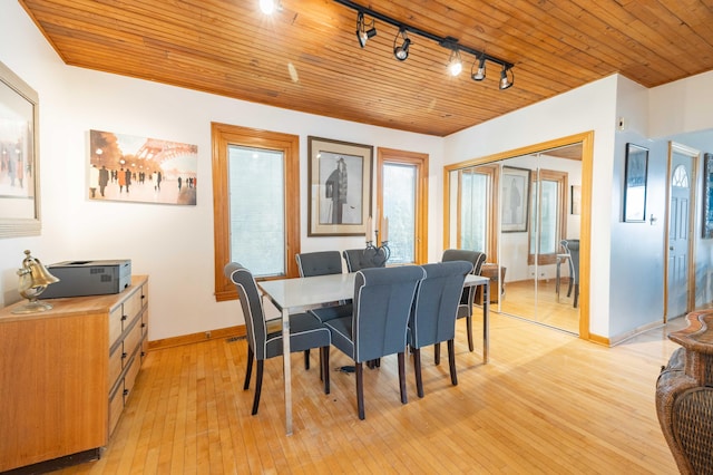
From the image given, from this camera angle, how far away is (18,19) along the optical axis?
189cm

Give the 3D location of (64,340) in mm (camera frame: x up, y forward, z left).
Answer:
(-527, 1567, 1495)

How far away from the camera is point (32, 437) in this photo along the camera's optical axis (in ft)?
4.93

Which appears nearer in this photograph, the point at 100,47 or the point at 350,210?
the point at 100,47

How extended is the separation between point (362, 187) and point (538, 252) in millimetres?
2347

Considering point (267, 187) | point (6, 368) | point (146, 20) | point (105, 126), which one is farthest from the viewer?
point (267, 187)

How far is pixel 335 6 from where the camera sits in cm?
199

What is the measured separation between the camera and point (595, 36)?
7.76 ft

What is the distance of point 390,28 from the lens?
2.24 metres

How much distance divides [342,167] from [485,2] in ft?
7.86

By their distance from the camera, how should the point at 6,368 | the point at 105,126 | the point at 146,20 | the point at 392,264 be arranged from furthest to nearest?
the point at 392,264 → the point at 105,126 → the point at 146,20 → the point at 6,368

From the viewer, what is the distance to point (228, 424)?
1.95 metres

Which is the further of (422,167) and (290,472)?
(422,167)

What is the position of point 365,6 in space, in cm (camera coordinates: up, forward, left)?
(152, 202, -6)

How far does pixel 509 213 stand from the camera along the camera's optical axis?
4152 mm

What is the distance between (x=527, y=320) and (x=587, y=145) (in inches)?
83.5

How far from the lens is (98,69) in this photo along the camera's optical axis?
2.78m

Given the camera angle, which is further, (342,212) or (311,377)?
(342,212)

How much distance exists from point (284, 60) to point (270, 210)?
1670 millimetres

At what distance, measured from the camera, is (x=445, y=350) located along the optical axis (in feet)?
10.1

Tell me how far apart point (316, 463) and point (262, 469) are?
28cm

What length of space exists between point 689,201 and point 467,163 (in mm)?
2785

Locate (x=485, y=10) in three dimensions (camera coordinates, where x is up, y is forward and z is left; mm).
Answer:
(1521, 2057, -863)
